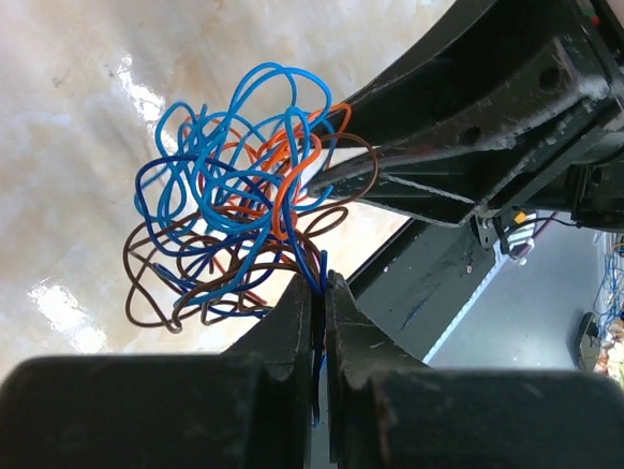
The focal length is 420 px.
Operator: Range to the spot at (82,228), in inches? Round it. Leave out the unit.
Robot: 8
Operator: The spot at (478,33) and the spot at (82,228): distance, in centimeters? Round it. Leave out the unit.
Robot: 19
